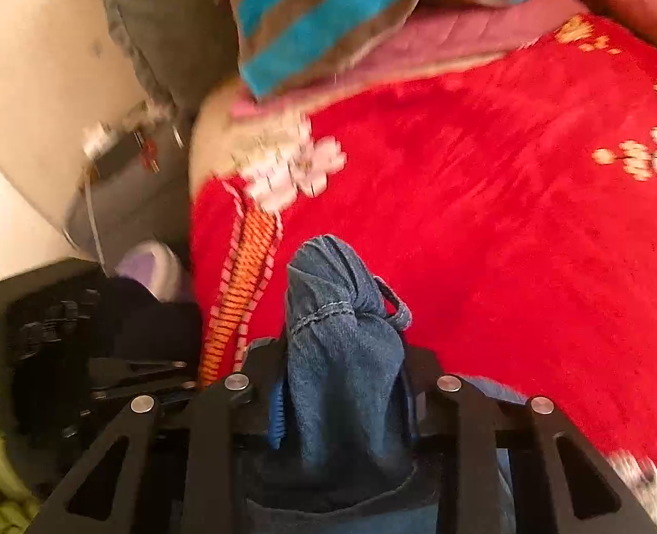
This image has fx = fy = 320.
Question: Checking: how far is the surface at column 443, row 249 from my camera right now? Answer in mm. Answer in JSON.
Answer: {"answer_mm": 196}

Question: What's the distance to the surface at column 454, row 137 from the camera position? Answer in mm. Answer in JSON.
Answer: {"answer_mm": 245}

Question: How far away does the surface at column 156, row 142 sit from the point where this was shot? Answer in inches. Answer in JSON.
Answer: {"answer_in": 23.7}

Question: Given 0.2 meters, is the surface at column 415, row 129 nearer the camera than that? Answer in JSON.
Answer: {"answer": false}

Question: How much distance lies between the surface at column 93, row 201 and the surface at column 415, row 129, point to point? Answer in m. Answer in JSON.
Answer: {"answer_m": 0.785}

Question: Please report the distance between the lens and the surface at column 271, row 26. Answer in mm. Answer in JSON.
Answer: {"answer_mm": 332}

